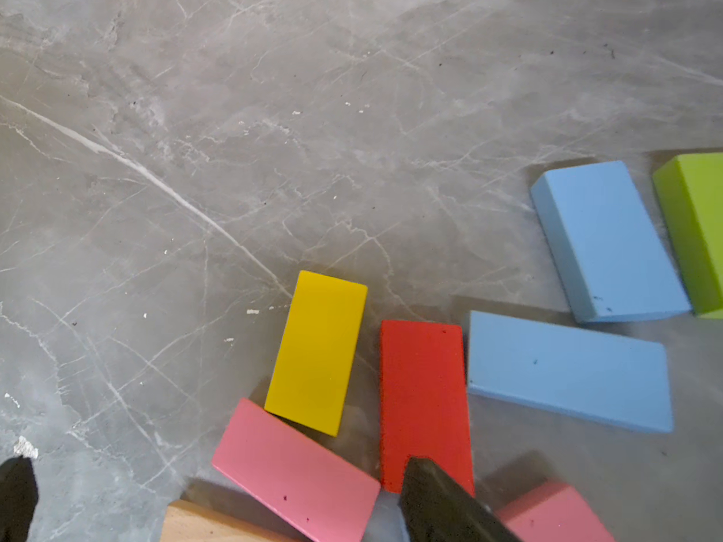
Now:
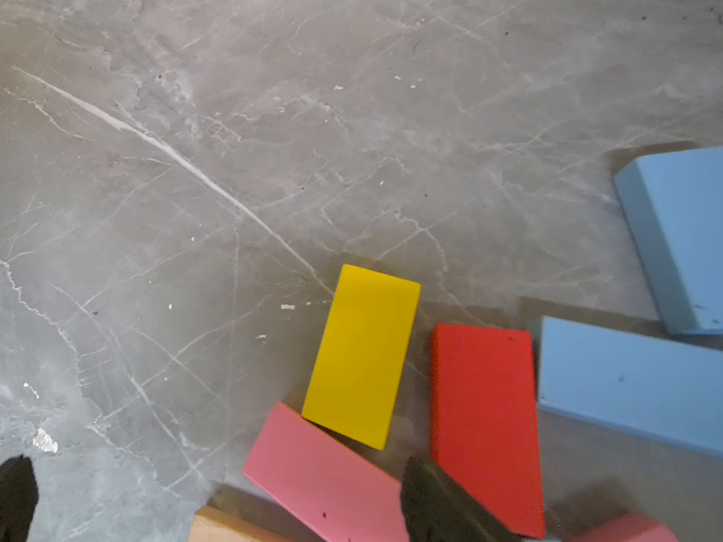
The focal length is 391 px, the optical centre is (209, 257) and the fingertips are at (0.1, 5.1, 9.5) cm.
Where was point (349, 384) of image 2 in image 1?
[306, 379]
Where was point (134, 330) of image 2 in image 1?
[111, 338]
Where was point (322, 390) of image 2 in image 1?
[283, 385]
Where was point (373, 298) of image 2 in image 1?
[326, 301]
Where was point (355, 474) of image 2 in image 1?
[312, 460]
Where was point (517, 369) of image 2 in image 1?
[450, 358]
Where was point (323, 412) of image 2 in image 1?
[284, 405]
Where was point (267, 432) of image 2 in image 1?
[233, 426]
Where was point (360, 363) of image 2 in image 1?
[315, 359]
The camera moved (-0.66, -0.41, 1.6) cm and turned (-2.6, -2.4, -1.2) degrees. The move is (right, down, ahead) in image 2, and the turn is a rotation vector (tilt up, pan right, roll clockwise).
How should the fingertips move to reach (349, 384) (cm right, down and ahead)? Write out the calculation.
In image 1: (306, 379)
Lens distortion: small
With the camera's turn undone = (306, 379) rotated by (2.6, 2.4, 1.2) degrees = (320, 363)
Parallax in x = 320 - 349 = -29 px
Pixels from centre = 320 - 209 = 111 px
Depth = (focal length × move right - pixels from centre × move ahead) / parallax = (391 × (-0.66) - 111 × 1.6) / (-29) = (-258.06 - 177.6) / (-29) = -435.66 / (-29) = 15.0 cm
Right of the camera ≈ 5.4 cm
Down from the camera ≈ 4.6 cm
Offset = (right, down, depth) - fingertips = (5.4, 4.6, 15.0) - (0.1, 5.1, 9.5) = (5.3, -0.5, 5.5) cm
Would the fingertips close on that exact spot? no
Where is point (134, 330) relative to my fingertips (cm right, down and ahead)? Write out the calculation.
In image 1: (111, 338)
Lens distortion: small
With the camera's turn undone = (111, 338) rotated by (2.6, 2.4, 1.2) degrees = (128, 317)
Parallax in y = 317 - 330 = -13 px
Pixels from centre = 317 - 257 = 60 px
Depth = (focal length × move down - pixels from centre × move ahead) / parallax = (391 × (-0.41) - 60 × 1.6) / (-13) = (-160.31 - 96) / (-13) = -256.31 / (-13) = 19.7 cm
Right of the camera ≈ -3.8 cm
Down from the camera ≈ 3.4 cm
Offset = (right, down, depth) - fingertips = (-3.8, 3.4, 19.7) - (0.1, 5.1, 9.5) = (-3.9, -1.7, 10.2) cm
Would the fingertips close on that exact spot? no
